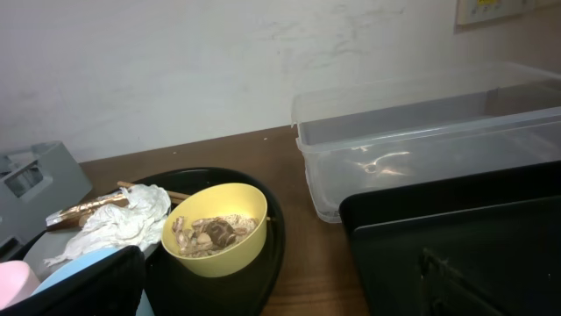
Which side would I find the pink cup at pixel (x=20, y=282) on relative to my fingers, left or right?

left

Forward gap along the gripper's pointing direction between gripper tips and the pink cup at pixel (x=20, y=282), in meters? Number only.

0.094

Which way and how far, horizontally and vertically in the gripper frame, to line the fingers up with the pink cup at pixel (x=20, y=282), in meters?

0.211 left; 0.117 down

